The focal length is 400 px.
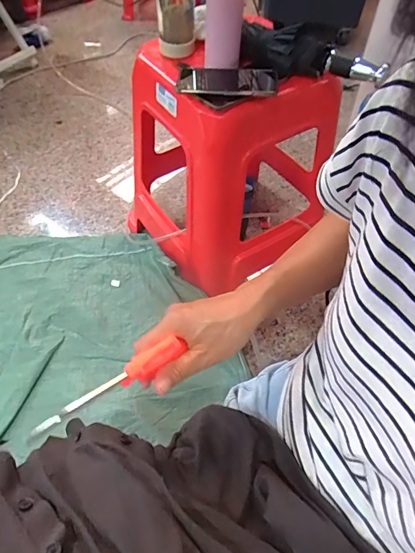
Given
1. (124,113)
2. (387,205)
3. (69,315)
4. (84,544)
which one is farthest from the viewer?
(124,113)

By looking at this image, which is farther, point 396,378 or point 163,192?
point 163,192

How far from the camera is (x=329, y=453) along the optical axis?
36.8 cm

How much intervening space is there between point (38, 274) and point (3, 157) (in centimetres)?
47.9

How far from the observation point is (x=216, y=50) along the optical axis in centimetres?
64.0

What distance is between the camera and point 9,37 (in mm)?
1527

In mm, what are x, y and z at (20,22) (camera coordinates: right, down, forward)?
(-742, -1010, 1520)

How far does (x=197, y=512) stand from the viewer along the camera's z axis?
361mm

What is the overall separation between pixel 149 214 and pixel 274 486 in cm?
77.7

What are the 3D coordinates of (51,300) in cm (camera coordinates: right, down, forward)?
(-38.1, 5.8, 96.7)

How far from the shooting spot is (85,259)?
103.1 cm

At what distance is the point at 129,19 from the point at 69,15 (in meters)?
0.258

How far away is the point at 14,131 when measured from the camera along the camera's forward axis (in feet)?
4.258

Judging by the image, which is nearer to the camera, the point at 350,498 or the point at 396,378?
the point at 396,378

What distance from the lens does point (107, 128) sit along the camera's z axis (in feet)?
4.275

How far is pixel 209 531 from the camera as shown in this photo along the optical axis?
34.8 cm

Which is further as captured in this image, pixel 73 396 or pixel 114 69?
pixel 114 69

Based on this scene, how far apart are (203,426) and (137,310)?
554mm

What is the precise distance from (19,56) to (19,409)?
1278 mm

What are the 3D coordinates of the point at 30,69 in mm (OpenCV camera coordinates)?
(-659, -774, 1436)

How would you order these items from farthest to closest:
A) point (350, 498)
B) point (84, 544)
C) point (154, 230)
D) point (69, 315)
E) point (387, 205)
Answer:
point (154, 230) → point (69, 315) → point (350, 498) → point (84, 544) → point (387, 205)

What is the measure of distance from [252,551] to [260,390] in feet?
0.607

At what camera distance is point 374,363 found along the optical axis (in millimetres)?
289
